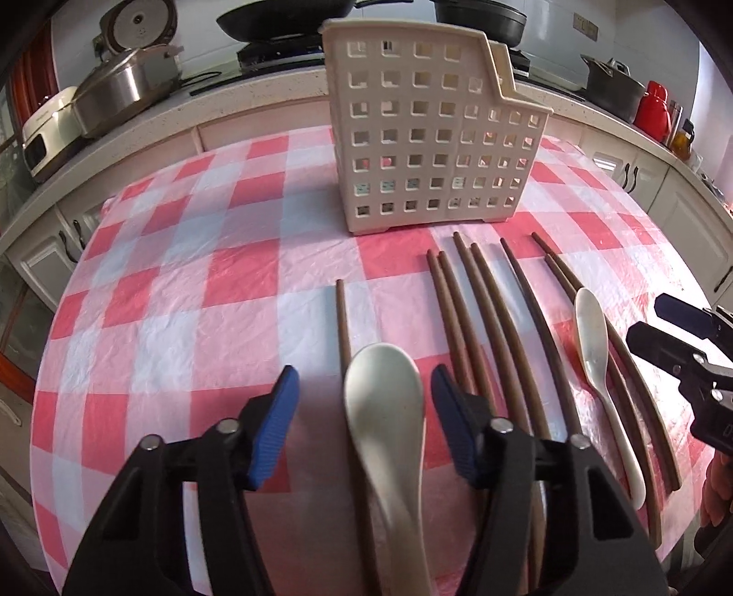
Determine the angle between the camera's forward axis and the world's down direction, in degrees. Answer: About 37°
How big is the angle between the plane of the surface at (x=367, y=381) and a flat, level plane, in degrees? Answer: About 19°
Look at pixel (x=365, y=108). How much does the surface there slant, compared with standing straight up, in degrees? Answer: About 1°
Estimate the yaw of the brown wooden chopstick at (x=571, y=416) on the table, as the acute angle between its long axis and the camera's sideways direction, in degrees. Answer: About 71°
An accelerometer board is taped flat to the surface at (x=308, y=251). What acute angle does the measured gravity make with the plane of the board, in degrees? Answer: About 90°
